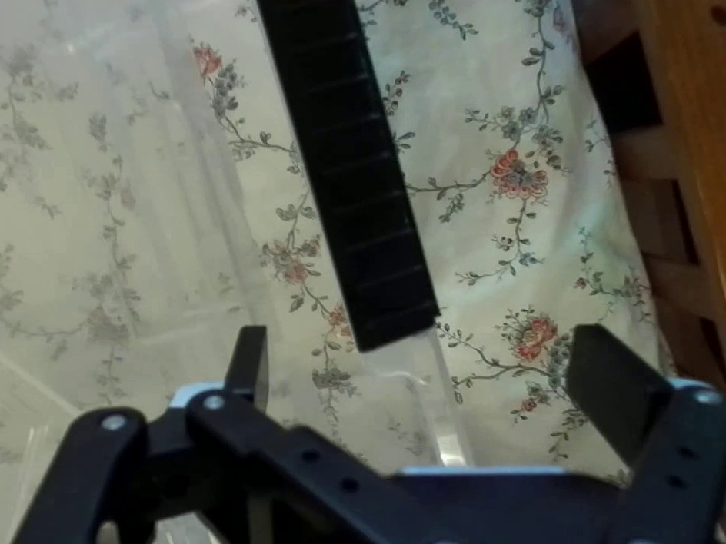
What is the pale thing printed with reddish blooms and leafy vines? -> A piece of floral fabric
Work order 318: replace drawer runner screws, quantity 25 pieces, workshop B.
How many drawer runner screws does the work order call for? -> 25 pieces
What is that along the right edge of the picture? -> Brown wooden furniture with slats
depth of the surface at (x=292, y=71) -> 16.3 cm
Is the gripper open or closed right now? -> The gripper is open, with a wide gap between its fingers.
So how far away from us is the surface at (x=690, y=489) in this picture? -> 8.6 cm
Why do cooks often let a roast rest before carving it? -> Resting lets the juices settle back into the meat so fewer run out when it is cut.
